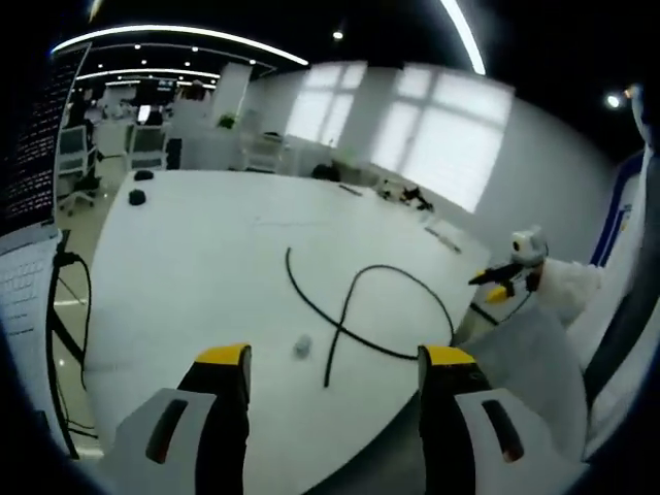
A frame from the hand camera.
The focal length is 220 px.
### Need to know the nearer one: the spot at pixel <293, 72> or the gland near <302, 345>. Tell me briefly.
The closer one is the gland near <302, 345>.

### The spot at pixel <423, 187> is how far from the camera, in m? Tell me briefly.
Somewhere near 2.42 m.

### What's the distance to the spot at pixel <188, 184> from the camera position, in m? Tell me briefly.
0.71 m from the camera.

